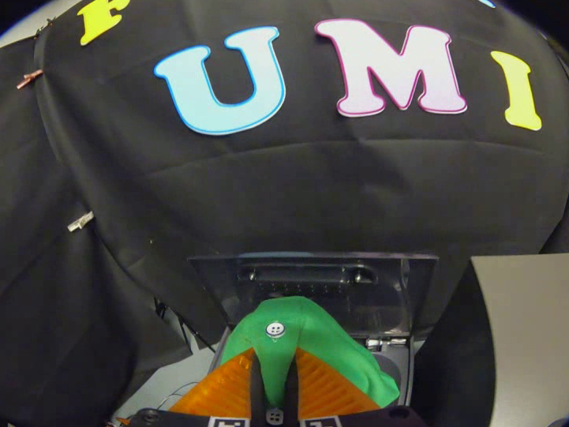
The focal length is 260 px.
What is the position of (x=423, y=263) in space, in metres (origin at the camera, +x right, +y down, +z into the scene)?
(0.177, 0.066, 0.288)

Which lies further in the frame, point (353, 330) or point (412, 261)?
point (353, 330)

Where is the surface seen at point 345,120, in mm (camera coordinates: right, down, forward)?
(146, -263, 580)

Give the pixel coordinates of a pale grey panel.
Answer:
(546, 339)

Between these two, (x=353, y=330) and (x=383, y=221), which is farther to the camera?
(x=383, y=221)

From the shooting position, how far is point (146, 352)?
0.978 metres

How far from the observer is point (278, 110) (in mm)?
583

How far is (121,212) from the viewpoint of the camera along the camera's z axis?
30.24 inches

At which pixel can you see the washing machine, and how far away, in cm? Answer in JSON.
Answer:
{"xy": [397, 362], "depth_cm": 33.7}

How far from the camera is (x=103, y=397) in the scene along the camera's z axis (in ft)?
2.106

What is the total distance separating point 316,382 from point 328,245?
694 millimetres

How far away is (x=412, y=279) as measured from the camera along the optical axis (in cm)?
30.6

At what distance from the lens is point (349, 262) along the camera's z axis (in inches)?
12.35

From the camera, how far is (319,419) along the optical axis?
56 millimetres

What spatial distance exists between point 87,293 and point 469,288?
1095 mm

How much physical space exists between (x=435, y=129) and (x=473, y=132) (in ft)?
0.432

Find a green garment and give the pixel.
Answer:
[310,339]

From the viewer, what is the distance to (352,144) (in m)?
0.610

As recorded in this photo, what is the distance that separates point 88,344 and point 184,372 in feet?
1.819
